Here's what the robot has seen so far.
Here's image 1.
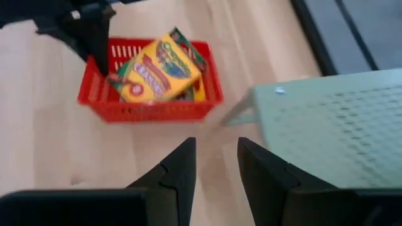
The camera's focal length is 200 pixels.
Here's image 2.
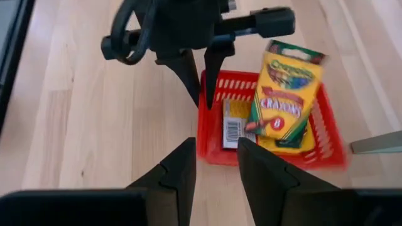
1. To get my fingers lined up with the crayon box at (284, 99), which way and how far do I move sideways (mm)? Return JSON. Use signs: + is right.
{"right_mm": 80}
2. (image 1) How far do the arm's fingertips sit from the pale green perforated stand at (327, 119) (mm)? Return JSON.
{"answer_mm": 151}
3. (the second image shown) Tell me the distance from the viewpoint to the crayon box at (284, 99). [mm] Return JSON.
{"answer_mm": 222}
